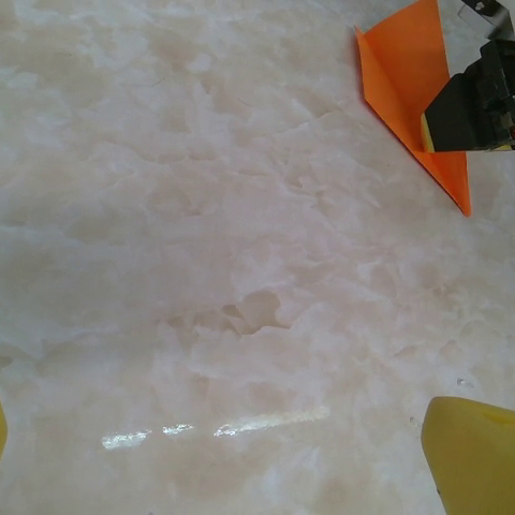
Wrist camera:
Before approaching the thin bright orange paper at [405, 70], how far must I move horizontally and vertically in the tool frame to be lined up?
163 millimeters right, then 62 millimeters up
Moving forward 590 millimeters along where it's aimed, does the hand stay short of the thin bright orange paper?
Nope
